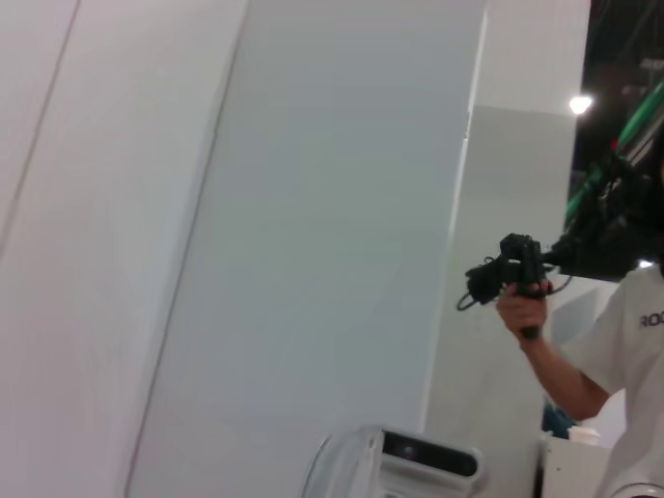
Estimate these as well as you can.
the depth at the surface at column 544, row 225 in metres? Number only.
1.87
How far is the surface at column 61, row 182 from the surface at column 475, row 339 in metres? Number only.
1.39
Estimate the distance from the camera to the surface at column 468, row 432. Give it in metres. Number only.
1.73
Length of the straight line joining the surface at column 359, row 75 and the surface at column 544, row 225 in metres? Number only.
1.07
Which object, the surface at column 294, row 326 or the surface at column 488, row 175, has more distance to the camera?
surface at column 488, row 175
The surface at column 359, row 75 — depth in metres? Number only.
0.99
